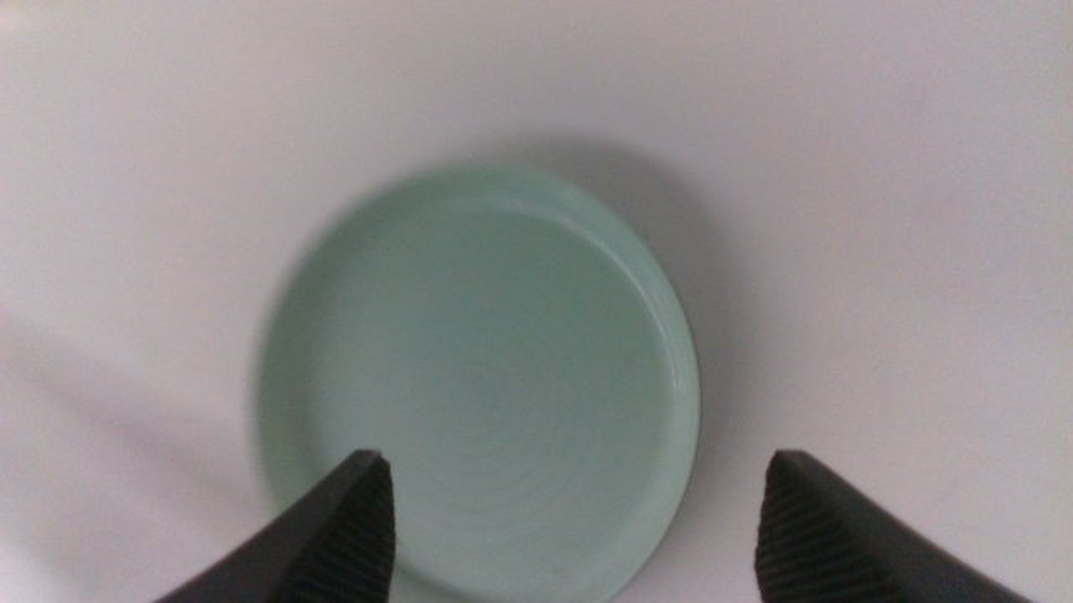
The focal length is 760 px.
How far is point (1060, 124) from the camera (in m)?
0.256
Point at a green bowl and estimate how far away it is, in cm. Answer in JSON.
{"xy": [478, 345], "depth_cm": 30.7}
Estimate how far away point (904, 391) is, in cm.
26.1
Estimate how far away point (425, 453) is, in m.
0.308
